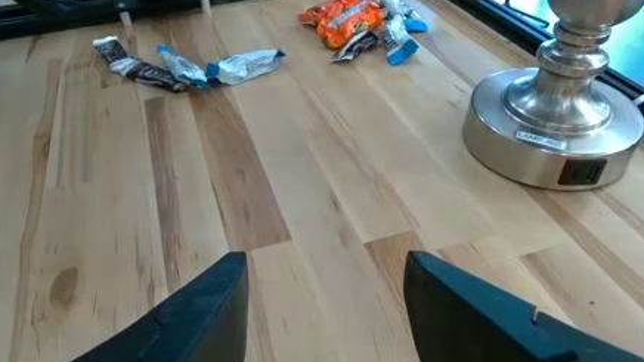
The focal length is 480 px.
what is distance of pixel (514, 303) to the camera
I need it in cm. 8.0 cm
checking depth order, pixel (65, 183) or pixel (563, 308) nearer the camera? pixel (563, 308)
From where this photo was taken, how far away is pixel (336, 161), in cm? 39.6 cm
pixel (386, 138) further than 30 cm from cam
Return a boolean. true
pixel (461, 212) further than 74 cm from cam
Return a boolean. false
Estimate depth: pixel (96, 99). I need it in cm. 47.4 cm
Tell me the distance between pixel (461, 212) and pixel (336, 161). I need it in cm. 10.6 cm
